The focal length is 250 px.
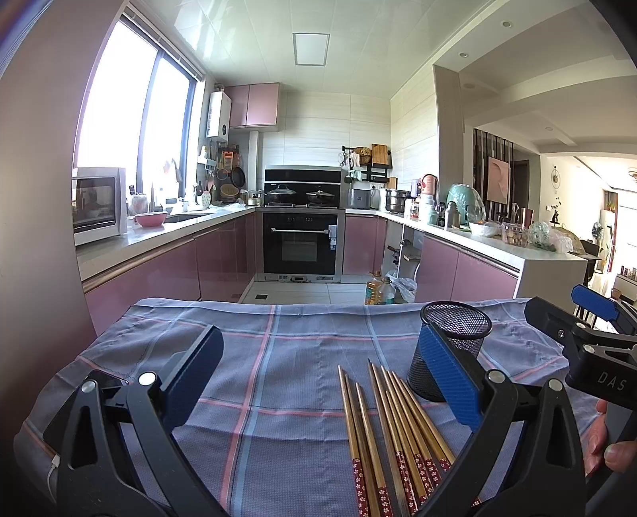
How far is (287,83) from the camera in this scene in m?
2.30

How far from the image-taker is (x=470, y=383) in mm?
66

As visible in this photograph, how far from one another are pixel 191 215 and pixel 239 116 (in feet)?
4.97

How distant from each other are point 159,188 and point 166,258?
84.4 centimetres

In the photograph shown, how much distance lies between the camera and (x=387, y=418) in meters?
0.21

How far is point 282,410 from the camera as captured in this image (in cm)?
21.9

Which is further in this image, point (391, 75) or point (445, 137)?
point (391, 75)

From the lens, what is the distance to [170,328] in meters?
0.32

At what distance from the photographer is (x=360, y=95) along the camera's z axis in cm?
258.6

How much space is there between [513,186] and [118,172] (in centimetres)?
462.7

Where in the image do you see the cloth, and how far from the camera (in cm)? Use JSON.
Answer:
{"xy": [278, 358], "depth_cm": 30.4}

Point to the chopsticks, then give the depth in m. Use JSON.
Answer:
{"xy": [386, 424], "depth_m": 0.197}

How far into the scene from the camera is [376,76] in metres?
2.03

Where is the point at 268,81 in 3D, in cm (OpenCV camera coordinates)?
(-60.2, -199.7, 221.0)

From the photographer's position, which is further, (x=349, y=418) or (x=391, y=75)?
(x=391, y=75)

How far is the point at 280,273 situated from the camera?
2.54 m

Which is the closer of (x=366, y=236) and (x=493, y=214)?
(x=366, y=236)

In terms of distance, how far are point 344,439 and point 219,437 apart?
0.12 metres

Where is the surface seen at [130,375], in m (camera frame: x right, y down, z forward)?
(-0.243, 0.150, 0.213)
